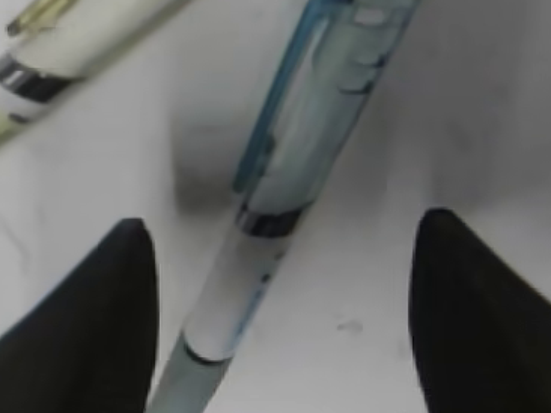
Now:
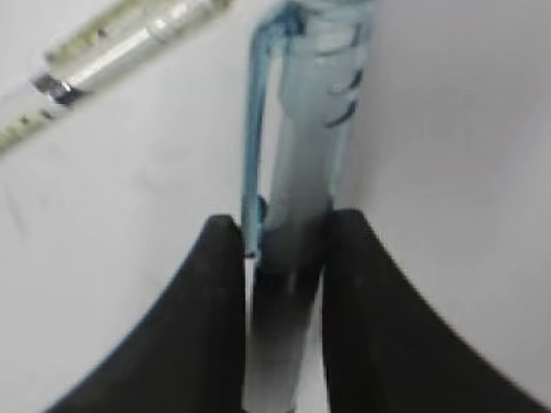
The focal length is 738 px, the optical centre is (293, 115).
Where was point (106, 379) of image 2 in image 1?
on the gripper
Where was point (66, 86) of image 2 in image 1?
[42, 73]
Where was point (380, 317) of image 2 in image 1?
on the gripper
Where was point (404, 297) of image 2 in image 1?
on the gripper
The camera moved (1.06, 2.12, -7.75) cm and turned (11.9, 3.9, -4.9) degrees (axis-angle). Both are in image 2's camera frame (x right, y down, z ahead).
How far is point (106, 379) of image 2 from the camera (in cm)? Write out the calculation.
Match in image 1: it moves with the camera, so can't triangulate
Depth by eye ≈ 7.4 cm
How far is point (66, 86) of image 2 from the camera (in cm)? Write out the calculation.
Match in image 1: (42, 73)
Lens distortion: small
With the camera's turn undone = (42, 73) rotated by (-11.9, -3.9, 4.9) degrees = (-19, 204)
Shift in y = 204 − 86 = 118 px
Pixels from centre = 204 − 115 = 89 px
Depth = (focal length × move down − pixels from centre × move ahead) ÷ shift = (738 × 2.12 − 89 × (-7.75)) ÷ 118 = (1564.56 − (-689.75)) ÷ 118 = 2254.31 ÷ 118 = 19.1 cm
